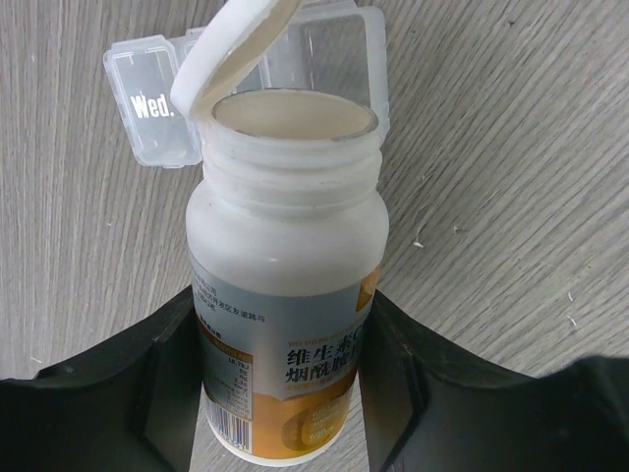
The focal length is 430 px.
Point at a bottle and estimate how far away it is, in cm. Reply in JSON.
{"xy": [288, 245], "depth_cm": 8.6}
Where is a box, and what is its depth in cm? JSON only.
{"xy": [150, 103], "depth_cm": 13.5}
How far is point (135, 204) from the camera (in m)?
0.194
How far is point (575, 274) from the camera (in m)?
0.132
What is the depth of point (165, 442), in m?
0.091
